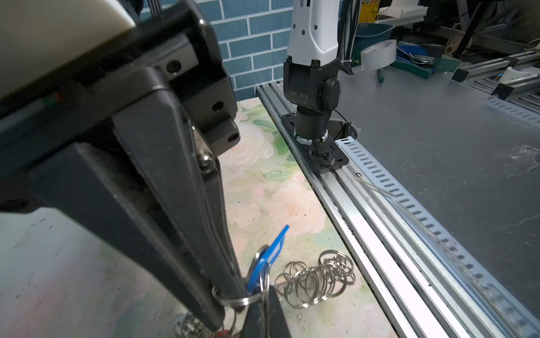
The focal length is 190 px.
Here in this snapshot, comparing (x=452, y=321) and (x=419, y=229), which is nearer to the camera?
(x=452, y=321)

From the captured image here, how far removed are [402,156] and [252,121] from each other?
0.334 meters

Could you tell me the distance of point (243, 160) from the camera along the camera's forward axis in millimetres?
394

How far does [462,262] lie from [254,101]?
0.532 m

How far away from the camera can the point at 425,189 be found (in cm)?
30.7

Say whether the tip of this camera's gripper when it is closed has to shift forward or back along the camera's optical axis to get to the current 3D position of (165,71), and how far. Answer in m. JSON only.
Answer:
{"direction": "back", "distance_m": 0.031}

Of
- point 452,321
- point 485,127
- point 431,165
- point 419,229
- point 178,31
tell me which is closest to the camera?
point 178,31

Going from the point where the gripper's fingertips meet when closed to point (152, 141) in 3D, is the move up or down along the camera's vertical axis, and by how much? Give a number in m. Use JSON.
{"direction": "up", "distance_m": 0.064}

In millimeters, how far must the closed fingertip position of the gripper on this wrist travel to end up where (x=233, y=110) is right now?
87

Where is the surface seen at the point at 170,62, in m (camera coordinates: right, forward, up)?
(-0.031, 0.063, 0.038)

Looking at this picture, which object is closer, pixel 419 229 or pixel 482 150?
pixel 419 229

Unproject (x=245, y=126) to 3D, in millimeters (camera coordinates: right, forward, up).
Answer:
(-43, 477, 137)

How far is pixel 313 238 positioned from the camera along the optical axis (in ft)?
0.893

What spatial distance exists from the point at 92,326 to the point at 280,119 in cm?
47.0

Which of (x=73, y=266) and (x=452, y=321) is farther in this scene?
(x=73, y=266)

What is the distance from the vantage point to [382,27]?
0.651m

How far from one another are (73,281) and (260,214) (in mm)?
276

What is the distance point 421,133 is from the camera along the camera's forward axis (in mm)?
395

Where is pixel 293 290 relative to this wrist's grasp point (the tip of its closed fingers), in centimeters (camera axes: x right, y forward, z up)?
(3.9, 13.7, -6.9)

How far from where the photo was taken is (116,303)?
9.44 inches

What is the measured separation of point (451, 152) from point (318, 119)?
0.257 m

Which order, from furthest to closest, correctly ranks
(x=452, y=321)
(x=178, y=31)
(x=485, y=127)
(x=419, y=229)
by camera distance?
(x=485, y=127)
(x=419, y=229)
(x=452, y=321)
(x=178, y=31)

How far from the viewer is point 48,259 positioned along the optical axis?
28.9 cm

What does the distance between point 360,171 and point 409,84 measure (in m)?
0.381

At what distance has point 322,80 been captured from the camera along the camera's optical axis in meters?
0.271

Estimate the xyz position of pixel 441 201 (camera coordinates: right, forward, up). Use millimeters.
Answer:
(275, 291, -23)

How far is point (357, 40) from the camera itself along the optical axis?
608mm
